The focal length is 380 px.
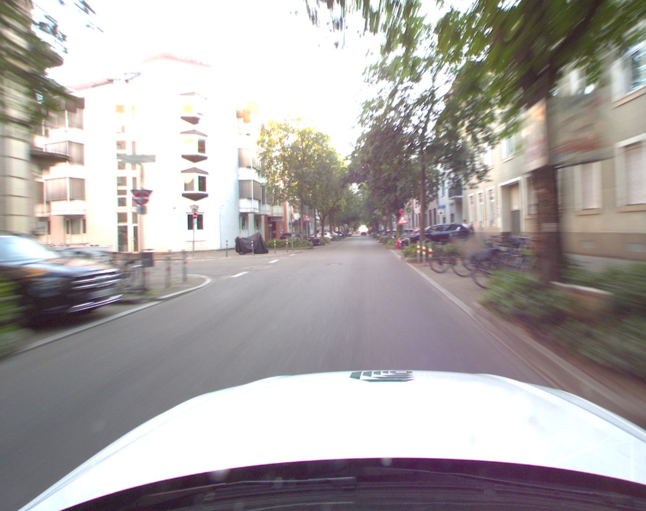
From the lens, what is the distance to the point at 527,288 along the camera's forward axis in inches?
193

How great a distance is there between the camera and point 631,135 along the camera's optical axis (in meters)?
10.5

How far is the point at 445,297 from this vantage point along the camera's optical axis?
8.19 meters

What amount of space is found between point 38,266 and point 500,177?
21994 millimetres

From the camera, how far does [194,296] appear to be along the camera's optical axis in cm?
997

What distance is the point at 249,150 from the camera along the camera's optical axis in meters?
35.4

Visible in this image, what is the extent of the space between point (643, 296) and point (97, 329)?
8018mm

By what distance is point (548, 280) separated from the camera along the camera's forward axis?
469cm

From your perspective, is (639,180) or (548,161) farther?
(639,180)

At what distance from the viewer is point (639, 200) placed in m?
10.6

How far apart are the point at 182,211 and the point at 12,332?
25.0m

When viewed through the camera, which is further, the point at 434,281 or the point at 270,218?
the point at 270,218

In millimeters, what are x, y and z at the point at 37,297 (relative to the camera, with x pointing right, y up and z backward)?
(-4500, -630, -6950)

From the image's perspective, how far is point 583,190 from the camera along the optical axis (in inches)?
532

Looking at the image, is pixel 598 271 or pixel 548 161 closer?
pixel 548 161

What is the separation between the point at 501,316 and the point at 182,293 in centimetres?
811

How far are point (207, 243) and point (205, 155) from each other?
6.53 m

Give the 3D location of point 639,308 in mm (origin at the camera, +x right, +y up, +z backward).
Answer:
(3646, -610, -3985)

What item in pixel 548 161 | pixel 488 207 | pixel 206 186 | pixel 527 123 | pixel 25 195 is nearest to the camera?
pixel 548 161

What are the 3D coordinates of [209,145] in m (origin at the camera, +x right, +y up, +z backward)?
(-8.57, 8.43, -30.57)

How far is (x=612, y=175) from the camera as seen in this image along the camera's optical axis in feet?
37.7

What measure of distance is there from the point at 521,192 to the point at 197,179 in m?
22.7

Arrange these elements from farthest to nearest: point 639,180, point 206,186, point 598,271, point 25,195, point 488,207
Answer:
1. point 206,186
2. point 488,207
3. point 25,195
4. point 639,180
5. point 598,271
